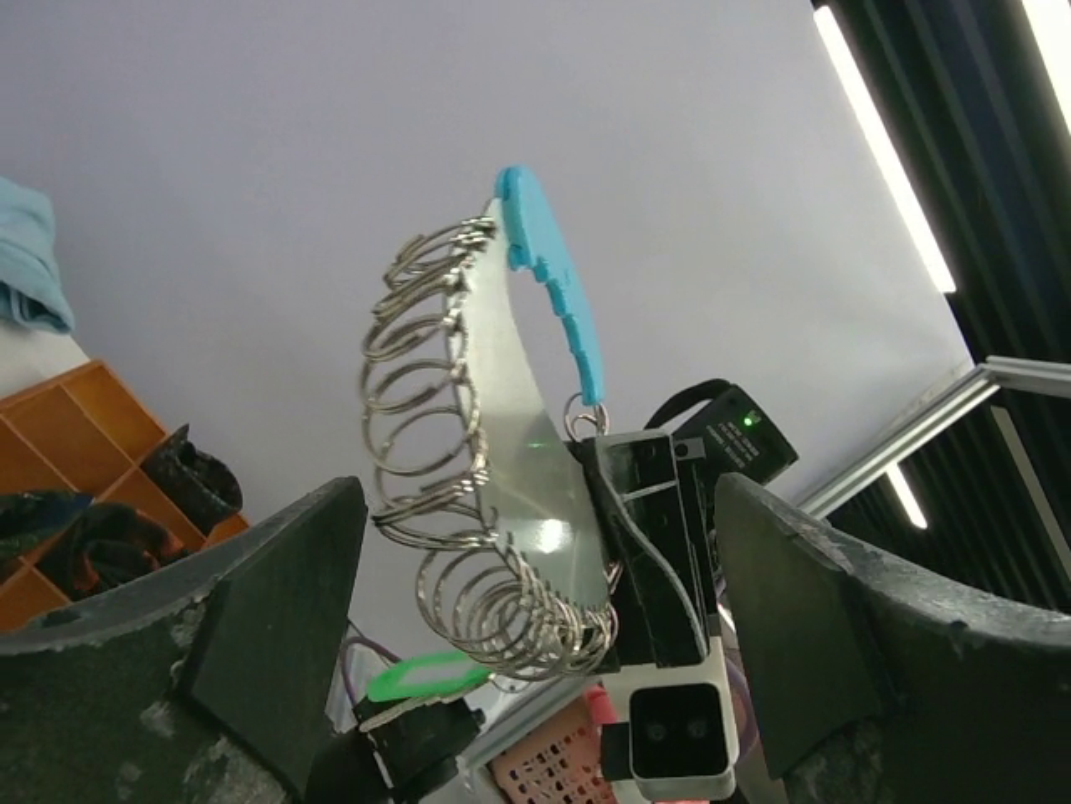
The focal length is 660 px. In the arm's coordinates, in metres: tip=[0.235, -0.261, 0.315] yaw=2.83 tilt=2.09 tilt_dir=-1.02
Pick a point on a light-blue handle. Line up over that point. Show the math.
Light-blue handle: at (538, 243)
Spot straight below the gripper: (535, 485)
Gap right in the picture ≈ -0.049 m
Gap up in the picture ≈ 0.019 m
Picture right, in the arm's axes = (cos(yaw), sin(yaw)) = (cos(2.83), sin(2.83)) = (-0.952, 0.307)
Picture up, in the arm's axes = (-sin(yaw), cos(yaw)) = (-0.307, -0.952)
Move = gap right * picture right + gap up * picture up = -0.049 * (-0.952, 0.307) + 0.019 * (-0.307, -0.952) = (0.041, -0.033) m
Goal = tip + move = (0.235, -0.261) + (0.041, -0.033) = (0.276, -0.294) m
Distance to move = sqrt(0.041^2 + (-0.033)^2) = 0.053 m
Already lined up (within 0.02 m)? 0.053 >= 0.02, so no
